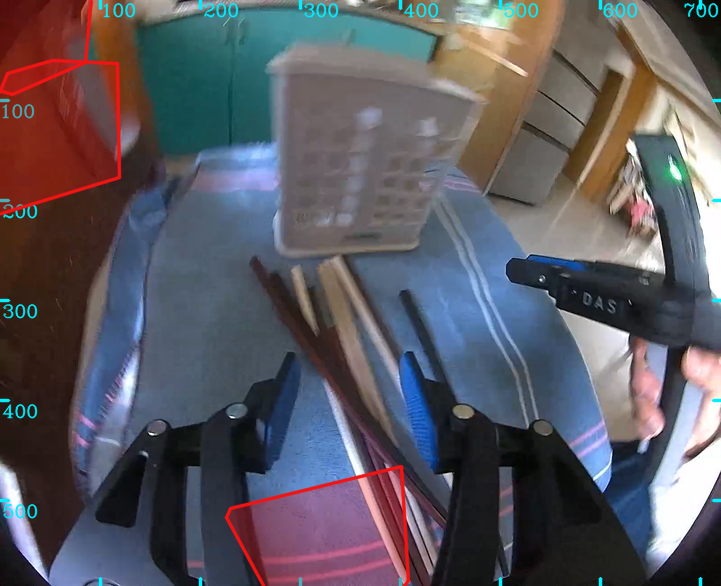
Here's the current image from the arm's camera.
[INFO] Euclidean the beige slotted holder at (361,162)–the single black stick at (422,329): 5.0 inches
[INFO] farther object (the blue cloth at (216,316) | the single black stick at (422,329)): The single black stick
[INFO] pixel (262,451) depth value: 2.4 inches
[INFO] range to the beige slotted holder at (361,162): 7.2 inches
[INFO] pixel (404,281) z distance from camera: 8.9 inches
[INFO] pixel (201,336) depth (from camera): 6.0 inches
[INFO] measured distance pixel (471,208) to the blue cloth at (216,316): 11.7 inches
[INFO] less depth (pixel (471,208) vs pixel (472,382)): Pixel (472,382)
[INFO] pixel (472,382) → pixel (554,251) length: 63.8 inches
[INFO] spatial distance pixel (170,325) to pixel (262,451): 5.1 inches
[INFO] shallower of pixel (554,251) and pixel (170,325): Pixel (170,325)
